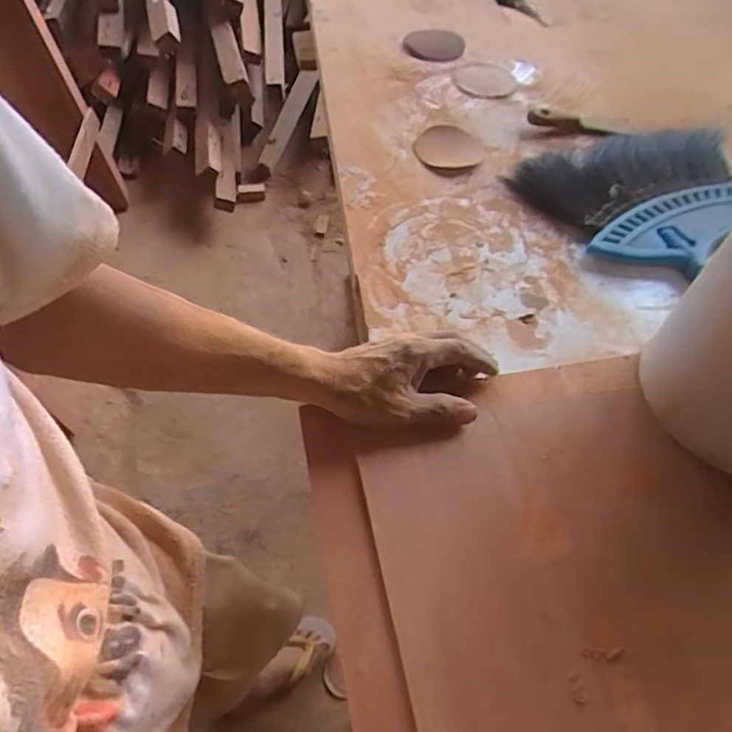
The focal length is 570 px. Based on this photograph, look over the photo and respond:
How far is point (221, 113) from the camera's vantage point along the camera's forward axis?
1.89 m

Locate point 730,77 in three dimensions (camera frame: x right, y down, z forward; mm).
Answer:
(646, -512, 1007)

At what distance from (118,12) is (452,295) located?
69.61 inches

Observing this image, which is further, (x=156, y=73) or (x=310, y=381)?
(x=156, y=73)

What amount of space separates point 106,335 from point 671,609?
1.482ft

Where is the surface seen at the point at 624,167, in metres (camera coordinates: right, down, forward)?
(0.328, -0.252, 0.721)

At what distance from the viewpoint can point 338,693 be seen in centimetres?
112.8

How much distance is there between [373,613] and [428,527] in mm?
75

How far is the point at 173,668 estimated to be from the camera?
1.280ft

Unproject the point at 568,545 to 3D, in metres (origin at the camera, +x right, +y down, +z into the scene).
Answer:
(0.154, 0.137, 0.432)

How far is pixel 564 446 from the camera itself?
0.48 m

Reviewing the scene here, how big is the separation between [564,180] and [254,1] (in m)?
1.82

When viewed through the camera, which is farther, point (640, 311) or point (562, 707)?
point (640, 311)

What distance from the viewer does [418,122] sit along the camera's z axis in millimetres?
778

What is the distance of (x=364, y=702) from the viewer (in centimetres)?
37.7

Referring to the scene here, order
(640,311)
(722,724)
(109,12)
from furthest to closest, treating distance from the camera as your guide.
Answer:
(109,12)
(640,311)
(722,724)

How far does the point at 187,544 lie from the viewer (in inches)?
20.19

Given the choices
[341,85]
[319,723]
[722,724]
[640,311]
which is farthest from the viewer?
[319,723]

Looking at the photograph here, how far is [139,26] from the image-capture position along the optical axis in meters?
1.86

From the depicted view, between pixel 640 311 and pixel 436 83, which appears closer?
pixel 640 311

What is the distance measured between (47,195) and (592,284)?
0.53 meters

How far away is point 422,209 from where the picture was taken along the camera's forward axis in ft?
2.23

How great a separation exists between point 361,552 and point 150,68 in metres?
2.01
